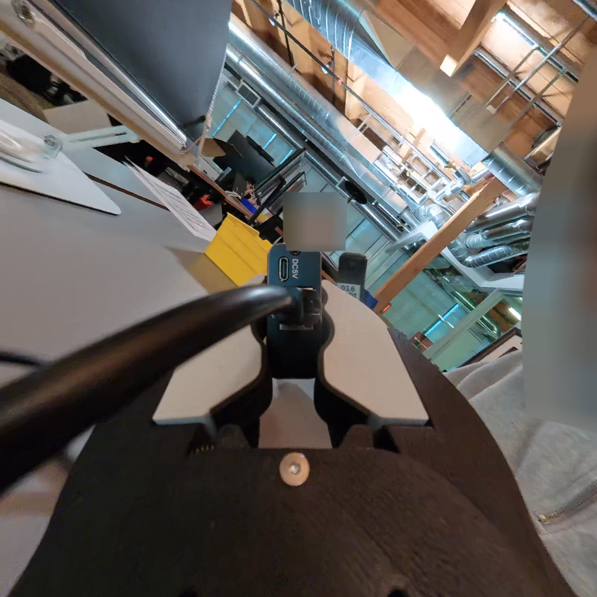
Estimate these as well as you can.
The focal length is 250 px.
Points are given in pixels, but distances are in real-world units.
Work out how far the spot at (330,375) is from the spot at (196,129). ~458 millimetres
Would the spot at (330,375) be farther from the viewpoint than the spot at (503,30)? no
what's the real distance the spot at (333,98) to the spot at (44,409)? ~6039 millimetres
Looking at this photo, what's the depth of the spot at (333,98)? ~4699 millimetres
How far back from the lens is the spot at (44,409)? ~31 millimetres
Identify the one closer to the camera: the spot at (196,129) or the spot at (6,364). the spot at (6,364)
